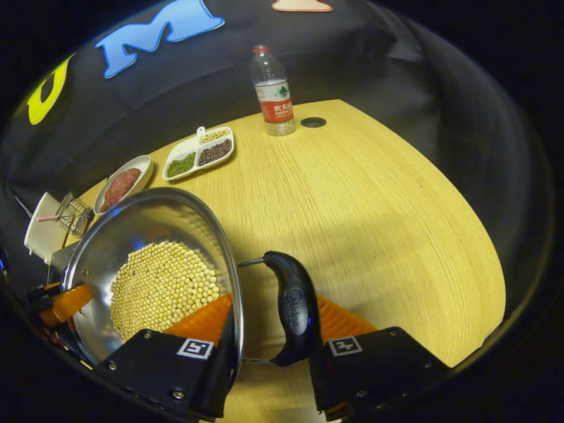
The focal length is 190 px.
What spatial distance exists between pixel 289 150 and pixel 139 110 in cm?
44.2

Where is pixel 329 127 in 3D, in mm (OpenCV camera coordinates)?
(100, -195, 343)

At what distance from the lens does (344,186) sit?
0.239 meters

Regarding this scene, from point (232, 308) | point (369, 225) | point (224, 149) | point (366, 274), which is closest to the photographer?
point (232, 308)

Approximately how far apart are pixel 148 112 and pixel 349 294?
61.2cm

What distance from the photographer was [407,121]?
1.449 feet

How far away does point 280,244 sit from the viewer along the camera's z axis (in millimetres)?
203

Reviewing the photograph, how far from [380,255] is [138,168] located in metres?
0.554

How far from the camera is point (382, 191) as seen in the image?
222 millimetres

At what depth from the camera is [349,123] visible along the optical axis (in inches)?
13.54

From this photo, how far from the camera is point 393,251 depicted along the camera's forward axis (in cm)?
17.2

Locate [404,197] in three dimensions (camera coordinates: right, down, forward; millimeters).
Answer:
(161, -21, 210)

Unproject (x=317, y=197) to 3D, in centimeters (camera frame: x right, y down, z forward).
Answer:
(4.5, -2.1, 23.6)

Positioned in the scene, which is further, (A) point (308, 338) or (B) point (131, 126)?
(B) point (131, 126)

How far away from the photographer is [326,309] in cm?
10.3

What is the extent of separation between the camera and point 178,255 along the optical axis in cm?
18.8

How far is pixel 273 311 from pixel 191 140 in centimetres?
44.5

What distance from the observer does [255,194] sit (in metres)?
0.259

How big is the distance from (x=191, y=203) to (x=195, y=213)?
13 mm

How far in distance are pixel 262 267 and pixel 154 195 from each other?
0.478 feet

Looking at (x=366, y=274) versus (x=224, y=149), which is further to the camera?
(x=224, y=149)

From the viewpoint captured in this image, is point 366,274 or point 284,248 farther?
point 284,248

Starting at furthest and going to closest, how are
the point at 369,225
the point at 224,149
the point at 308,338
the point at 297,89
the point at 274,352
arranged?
the point at 297,89 → the point at 224,149 → the point at 369,225 → the point at 274,352 → the point at 308,338
